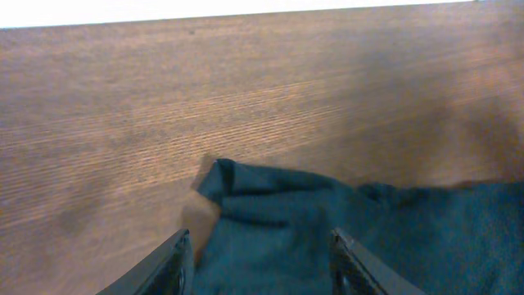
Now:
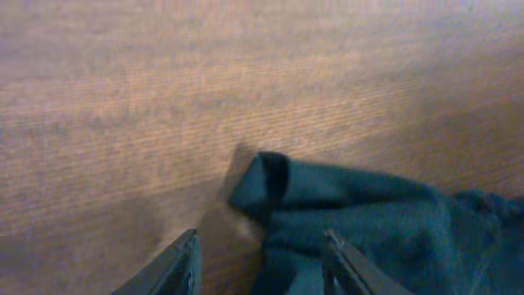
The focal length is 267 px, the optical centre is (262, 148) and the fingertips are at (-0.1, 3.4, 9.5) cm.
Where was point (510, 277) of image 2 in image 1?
[395, 241]
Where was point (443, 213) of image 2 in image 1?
[339, 199]
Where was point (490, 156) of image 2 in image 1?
[397, 158]
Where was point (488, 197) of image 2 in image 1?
[384, 188]
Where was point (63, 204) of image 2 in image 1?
[94, 193]
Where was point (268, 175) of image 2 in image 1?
[223, 174]
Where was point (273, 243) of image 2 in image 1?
[226, 216]
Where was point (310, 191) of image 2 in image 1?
[250, 184]
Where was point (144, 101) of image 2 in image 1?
[142, 127]
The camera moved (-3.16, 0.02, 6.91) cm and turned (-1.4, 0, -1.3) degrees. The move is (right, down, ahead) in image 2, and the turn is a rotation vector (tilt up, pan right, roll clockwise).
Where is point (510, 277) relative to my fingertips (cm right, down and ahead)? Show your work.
In image 1: (395, 241)
Lens distortion: small
Without the rotation = (395, 241) rotated by (1.4, 0, 1.3) degrees = (392, 237)
Disparity in x = 392 - 510 = -118 px
Pixels from centre = 392 - 262 = 130 px
Depth = (focal length * move right - pixels from centre * move ahead) / disparity = (267 * (-3.16) - 130 * 6.91) / (-118) = (-843.72 - 898.3) / (-118) = -1742.02 / (-118) = 14.8 cm
Right of the camera ~ 13.9 cm
Down from the camera ~ 7.2 cm
Offset = (right, down, depth) - fingertips = (13.9, 7.2, 14.8) - (-0.1, 3.4, 9.5) = (14.0, 3.8, 5.3) cm
Between the fingers? no
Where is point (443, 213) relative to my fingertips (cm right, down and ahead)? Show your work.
In image 1: (339, 199)
Lens distortion: small
Without the rotation = (339, 199) rotated by (1.4, 0, 1.3) degrees = (338, 194)
Disparity in x = 338 - 443 = -105 px
Pixels from centre = 338 - 262 = 76 px
Depth = (focal length * move right - pixels from centre * move ahead) / disparity = (267 * (-3.16) - 76 * 6.91) / (-105) = (-843.72 - 525.16) / (-105) = -1368.88 / (-105) = 13.0 cm
Right of the camera = (x - centre x) * depth / focal length = (443 - 262) * 13.0 / 267 = 8.8 cm
Down from the camera = (y - centre y) * depth / focal length = (213 - 148) * 13.0 / 267 = 3.2 cm
Offset = (right, down, depth) - fingertips = (8.8, 3.2, 13.0) - (-0.1, 3.4, 9.5) = (8.9, -0.2, 3.5) cm
Between the fingers? no
